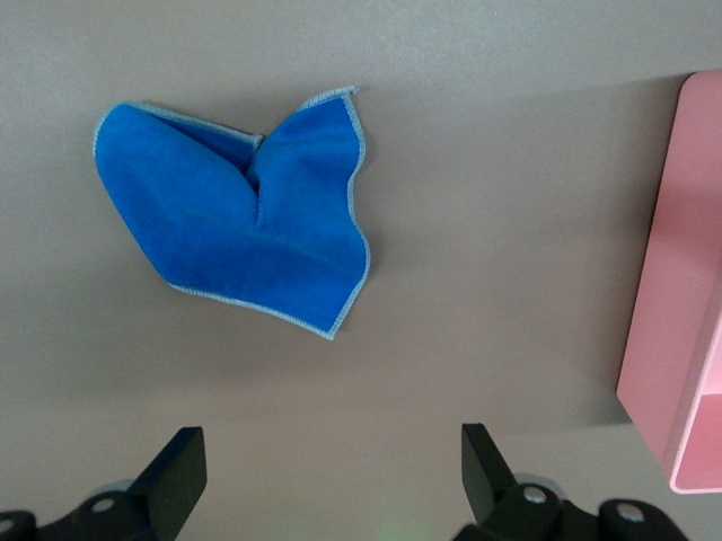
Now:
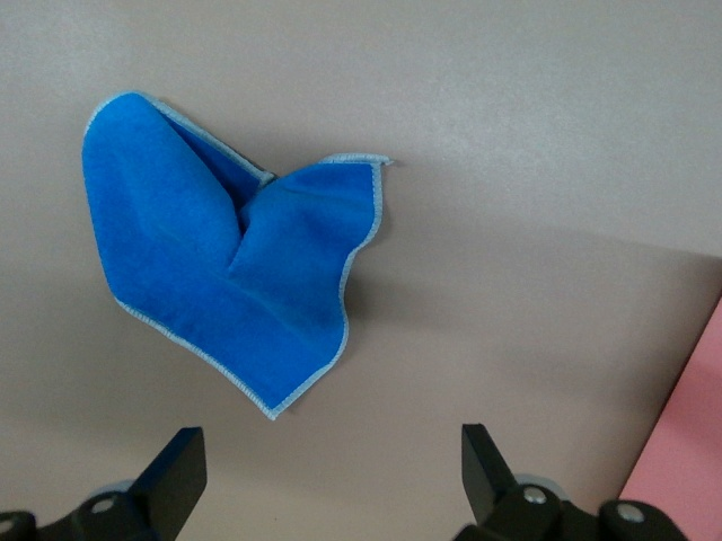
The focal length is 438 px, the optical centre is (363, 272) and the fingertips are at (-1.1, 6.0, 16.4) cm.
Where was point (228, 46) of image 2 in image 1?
[183, 34]
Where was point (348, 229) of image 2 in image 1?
[340, 160]
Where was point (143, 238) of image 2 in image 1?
[174, 226]
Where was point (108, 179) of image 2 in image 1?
[128, 186]
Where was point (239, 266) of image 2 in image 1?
[265, 218]
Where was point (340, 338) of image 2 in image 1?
[364, 254]
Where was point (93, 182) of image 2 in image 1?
[116, 193]
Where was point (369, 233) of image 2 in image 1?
[359, 158]
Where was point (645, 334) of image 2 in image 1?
[619, 165]
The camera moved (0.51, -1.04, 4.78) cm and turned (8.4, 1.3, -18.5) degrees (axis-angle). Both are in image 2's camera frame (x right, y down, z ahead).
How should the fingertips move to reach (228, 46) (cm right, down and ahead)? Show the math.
Match in image 1: (183, 34)
Lens distortion: small
Without the rotation = (183, 34) rotated by (-8.4, -1.3, 18.5) degrees = (255, 67)
Shift in x = 255 - 228 = 27 px
Pixels from centre = 255 - 363 = -108 px
Depth = (focal length * move right - pixels from centre * move ahead) / shift = (438 * 0.51 - (-108) * 4.78) / 27 = (223.38 - (-516.24)) / 27 = 739.62 / 27 = 27.4 cm
Right of the camera ~ -8.5 cm
Down from the camera ~ -14.3 cm
From the fingertips = (right, down, depth) - fingertips = (-8.5, -14.3, 27.4) - (-1.1, 6.0, 16.4) = (-7.4, -20.3, 11.0) cm
Would closing now pinch that exact spot? no
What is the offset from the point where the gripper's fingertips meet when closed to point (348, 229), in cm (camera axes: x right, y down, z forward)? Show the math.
Match in image 1: (340, 160)
Lens distortion: small
Without the rotation = (340, 160) rotated by (-8.4, -1.3, 18.5) degrees = (357, 222)
Shift in x = 357 - 348 = 9 px, too small to triangulate
Estimated depth ~ 28.2 cm
Right of the camera = (x - centre x) * depth / focal length = (348 - 363) * 28.2 / 438 = -1.0 cm
Down from the camera = (y - centre y) * depth / focal length = (229 - 272) * 28.2 / 438 = -2.8 cm
From the fingertips = (right, down, depth) - fingertips = (-1.0, -2.8, 28.2) - (-1.1, 6.0, 16.4) = (0.1, -8.8, 11.8) cm
Would closing now pinch that exact spot? no
